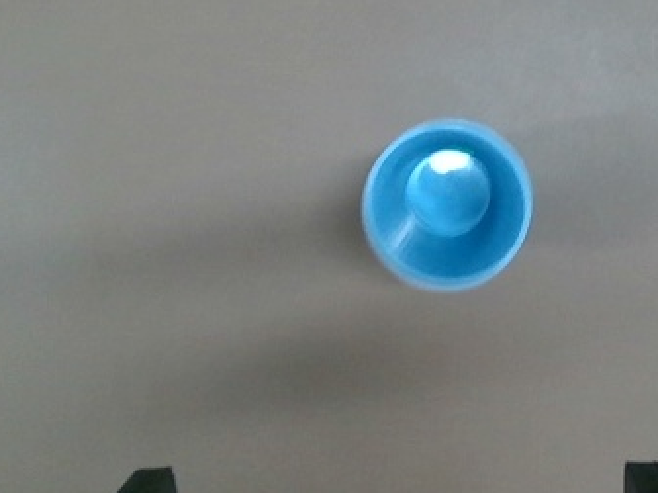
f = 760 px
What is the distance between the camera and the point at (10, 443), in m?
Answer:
~0.541m.
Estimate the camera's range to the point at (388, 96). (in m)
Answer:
~0.469m.
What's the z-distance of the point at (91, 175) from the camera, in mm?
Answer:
~507mm.
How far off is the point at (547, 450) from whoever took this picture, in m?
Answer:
~0.483m.
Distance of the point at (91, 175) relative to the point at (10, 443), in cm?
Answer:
~18.6cm.
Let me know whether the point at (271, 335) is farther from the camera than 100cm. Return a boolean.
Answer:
False
